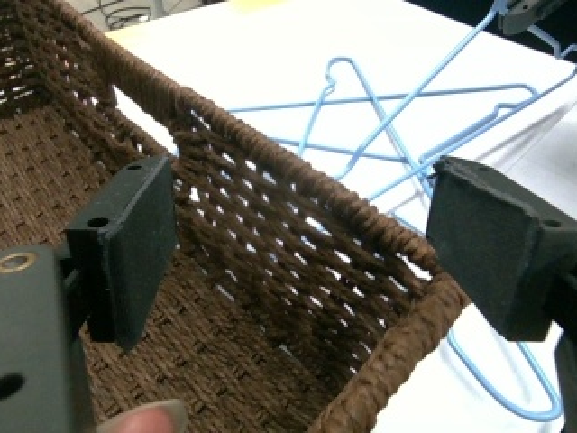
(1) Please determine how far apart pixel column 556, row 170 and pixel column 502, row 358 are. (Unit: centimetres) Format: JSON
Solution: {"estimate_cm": 21.1}
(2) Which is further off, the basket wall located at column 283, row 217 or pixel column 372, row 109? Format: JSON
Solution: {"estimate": "pixel column 372, row 109"}
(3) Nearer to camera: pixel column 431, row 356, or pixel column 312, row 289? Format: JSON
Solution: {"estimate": "pixel column 312, row 289"}
